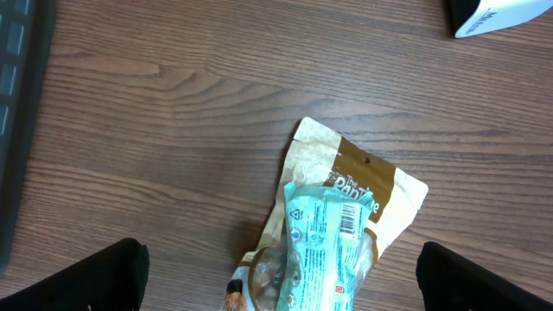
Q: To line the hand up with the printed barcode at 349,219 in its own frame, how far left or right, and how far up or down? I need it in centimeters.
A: Move the gripper 6.3 centimeters right and 8.4 centimeters down.
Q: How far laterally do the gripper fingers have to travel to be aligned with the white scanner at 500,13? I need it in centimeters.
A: Something like 20.2 centimeters right.
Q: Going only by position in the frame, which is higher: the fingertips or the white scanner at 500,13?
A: In the frame, the white scanner at 500,13 appears higher than the fingertips.
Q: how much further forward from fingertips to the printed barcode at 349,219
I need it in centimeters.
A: Still 12.3 centimeters.
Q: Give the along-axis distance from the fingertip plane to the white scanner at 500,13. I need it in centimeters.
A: It's 21.2 centimeters.
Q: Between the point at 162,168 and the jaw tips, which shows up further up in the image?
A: In the image, the point at 162,168 appears further up.
